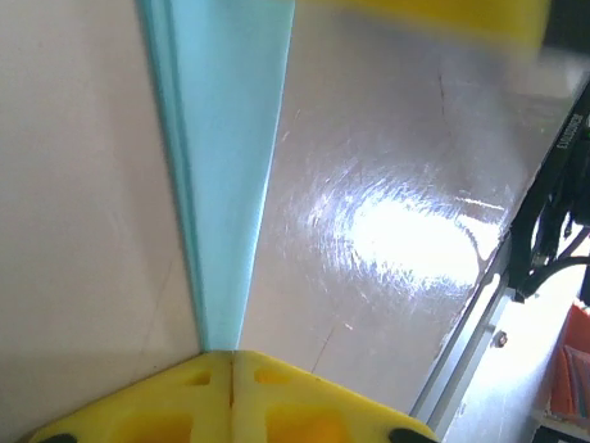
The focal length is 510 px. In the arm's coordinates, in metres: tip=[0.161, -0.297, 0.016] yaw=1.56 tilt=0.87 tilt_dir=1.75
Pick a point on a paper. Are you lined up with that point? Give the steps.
Paper: pixel (223, 140)
Going straight down, the gripper lands at: (218, 371)
Offset right in the picture ≈ 0.001 m
Offset up in the picture ≈ 0.045 m
Picture right, in the arm's axes = (cos(yaw), sin(yaw)) = (cos(1.56), sin(1.56)) = (0.011, 1.000)
Picture up, in the arm's axes = (-sin(yaw), cos(yaw)) = (-1.000, 0.011)
Move = offset right × picture right + offset up × picture up = 0.001 × (0.011, 1.000) + 0.045 × (-1.000, 0.011) = (-0.045, 0.001) m
Target = tip + move = (0.161, -0.297) + (-0.045, 0.001) = (0.116, -0.296) m
Distance to move = √((-0.045)² + 0.001²) = 0.045 m
Lined up (within 0.02 m)? 0.045 ≥ 0.02, so no
